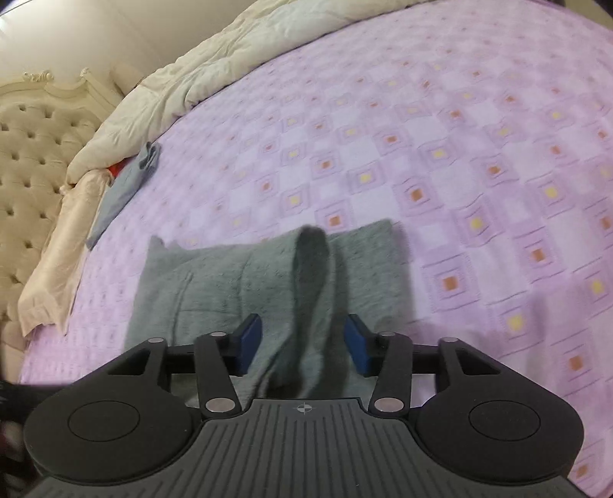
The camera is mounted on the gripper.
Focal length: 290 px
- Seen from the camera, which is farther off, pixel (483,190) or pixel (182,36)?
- pixel (182,36)
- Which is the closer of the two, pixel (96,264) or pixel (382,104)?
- pixel (382,104)
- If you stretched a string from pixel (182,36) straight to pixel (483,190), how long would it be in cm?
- 230.5 centimetres
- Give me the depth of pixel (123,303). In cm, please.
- 38.9 centimetres
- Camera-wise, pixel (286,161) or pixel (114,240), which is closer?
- pixel (286,161)
